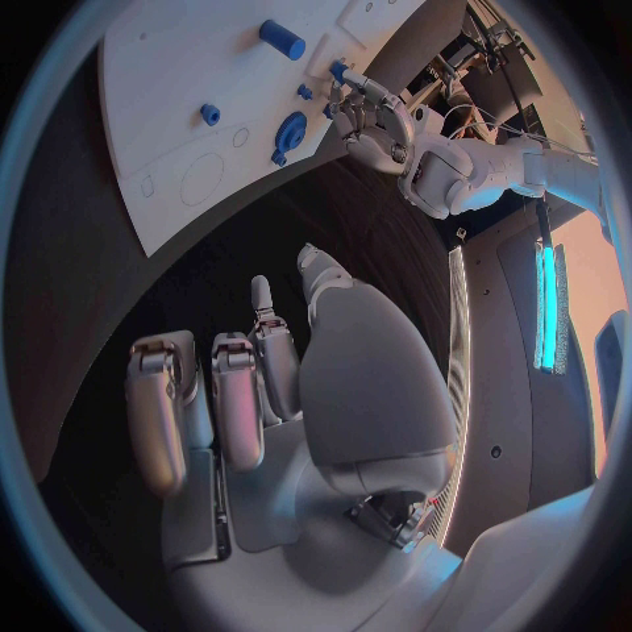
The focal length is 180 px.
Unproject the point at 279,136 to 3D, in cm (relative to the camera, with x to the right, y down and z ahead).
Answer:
(-4.9, -21.9, 21.4)

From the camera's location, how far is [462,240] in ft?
7.650

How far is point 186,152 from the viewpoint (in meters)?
0.119

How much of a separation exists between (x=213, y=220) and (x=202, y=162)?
0.143 metres

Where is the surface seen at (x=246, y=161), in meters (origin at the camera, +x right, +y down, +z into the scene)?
(-0.095, -0.182, 0.213)

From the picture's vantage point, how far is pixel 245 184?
10.14 inches

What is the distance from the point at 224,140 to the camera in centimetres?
15.0

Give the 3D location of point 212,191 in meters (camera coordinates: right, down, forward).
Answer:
(-0.138, -0.139, 0.201)

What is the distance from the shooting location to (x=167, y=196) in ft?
0.453

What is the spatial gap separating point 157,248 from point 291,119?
0.238 m

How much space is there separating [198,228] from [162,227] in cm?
10.2

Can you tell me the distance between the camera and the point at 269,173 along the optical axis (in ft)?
0.944

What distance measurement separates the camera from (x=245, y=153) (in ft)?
0.650

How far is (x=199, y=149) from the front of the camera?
0.132 m

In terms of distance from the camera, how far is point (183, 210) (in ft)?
0.578
